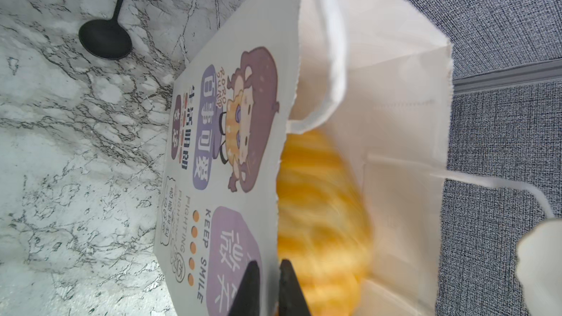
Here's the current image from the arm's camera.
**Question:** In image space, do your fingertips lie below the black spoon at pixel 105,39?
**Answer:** Yes.

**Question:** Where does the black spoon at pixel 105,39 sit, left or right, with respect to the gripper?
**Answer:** Left, as far as I can tell.

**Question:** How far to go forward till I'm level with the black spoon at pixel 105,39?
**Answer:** Roughly 8.9 inches ahead of the tips.

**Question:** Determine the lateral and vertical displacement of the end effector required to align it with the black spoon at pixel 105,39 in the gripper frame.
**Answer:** Move the gripper 6.9 inches to the left and 2.3 inches up.

